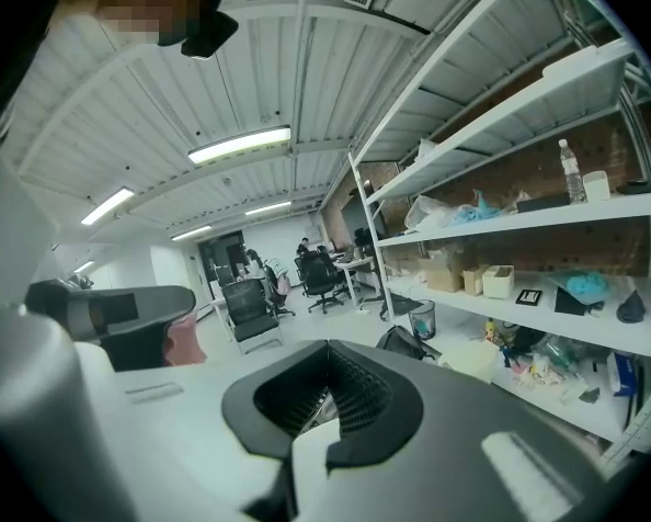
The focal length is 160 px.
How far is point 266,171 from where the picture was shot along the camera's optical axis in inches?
110.72

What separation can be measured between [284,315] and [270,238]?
8.181 ft

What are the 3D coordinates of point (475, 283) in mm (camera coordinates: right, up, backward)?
(817, -126, -711)

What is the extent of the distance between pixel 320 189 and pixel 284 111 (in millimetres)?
2723

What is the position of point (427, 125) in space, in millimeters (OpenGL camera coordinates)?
(793, 1054, -933)

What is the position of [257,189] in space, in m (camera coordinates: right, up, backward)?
(-1.543, 1.609, -3.381)

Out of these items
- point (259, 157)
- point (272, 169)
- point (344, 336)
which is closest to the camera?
point (344, 336)

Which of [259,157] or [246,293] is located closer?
[246,293]

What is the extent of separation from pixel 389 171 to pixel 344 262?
1.639 metres

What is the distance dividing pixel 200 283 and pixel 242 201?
317.2 cm

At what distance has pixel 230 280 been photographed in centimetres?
301.9

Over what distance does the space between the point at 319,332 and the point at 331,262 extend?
56.64 inches

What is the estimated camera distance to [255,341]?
2.152m

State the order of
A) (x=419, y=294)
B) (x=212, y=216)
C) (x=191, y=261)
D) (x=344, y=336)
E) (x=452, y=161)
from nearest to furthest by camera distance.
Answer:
(x=452, y=161)
(x=419, y=294)
(x=344, y=336)
(x=212, y=216)
(x=191, y=261)

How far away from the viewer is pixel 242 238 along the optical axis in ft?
14.868

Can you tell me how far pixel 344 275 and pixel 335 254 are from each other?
2.634 ft

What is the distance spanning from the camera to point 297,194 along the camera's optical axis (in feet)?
13.473

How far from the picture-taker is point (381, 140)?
1.123 metres

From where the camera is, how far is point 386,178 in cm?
192.7

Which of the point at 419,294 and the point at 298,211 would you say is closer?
the point at 419,294

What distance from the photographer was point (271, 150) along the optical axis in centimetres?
217.8

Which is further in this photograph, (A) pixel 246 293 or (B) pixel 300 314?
(B) pixel 300 314

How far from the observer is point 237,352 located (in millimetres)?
1977
